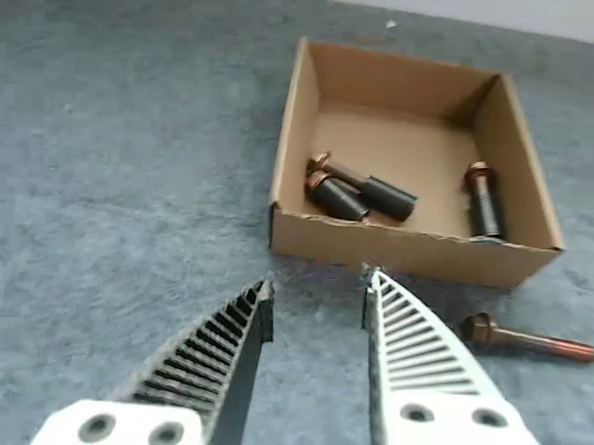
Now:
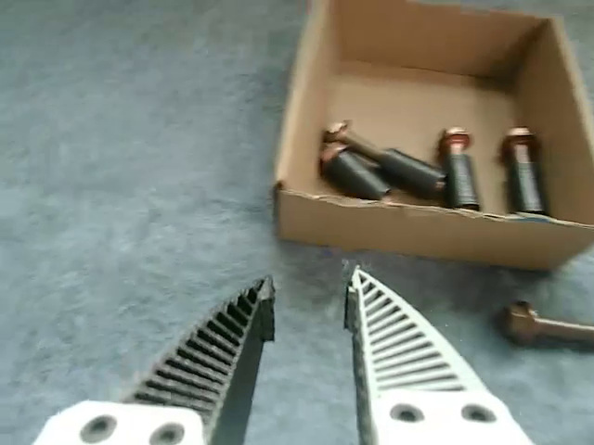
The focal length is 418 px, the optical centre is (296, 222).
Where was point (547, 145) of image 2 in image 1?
[501, 177]
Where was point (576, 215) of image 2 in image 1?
[525, 238]
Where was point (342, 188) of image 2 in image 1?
[327, 210]
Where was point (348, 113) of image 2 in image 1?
[329, 146]
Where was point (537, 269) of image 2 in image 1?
[497, 286]
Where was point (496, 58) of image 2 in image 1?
[458, 104]
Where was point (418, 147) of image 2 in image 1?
[391, 177]
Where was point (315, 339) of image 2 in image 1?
[303, 342]
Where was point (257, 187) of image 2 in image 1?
[251, 207]
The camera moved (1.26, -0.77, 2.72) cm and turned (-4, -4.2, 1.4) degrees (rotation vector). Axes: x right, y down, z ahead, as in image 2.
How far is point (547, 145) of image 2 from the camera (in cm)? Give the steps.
Match in image 1: (501, 177)
Lens distortion: small
With the camera's turn undone = (501, 177) rotated by (4, 4.2, -1.4) degrees = (541, 139)
Shift in x = 541 - 547 = -6 px, too small to triangulate
Depth by eye ≈ 24.1 cm
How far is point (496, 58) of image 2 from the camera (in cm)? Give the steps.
Match in image 1: (458, 104)
Lens distortion: small
With the camera's turn undone = (458, 104) rotated by (4, 4.2, -1.4) degrees = (495, 63)
Shift in y = 63 - 58 = 5 px, too small to triangulate
Depth by eye ≈ 28.0 cm
